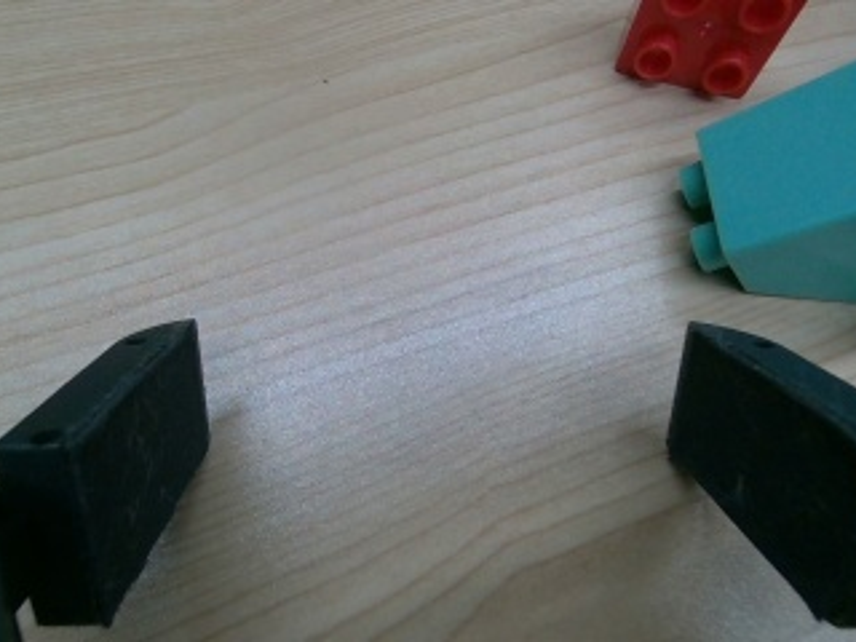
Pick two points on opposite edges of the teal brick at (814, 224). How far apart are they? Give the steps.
Physical span ≈ 4.2 cm
Opposite edges: (762, 105), (849, 301)
Span in the image = √((849 − 762)² + (301 − 105)²) = 214 px
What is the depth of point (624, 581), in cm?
9.2
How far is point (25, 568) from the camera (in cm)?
6.1
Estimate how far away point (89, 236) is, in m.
0.122
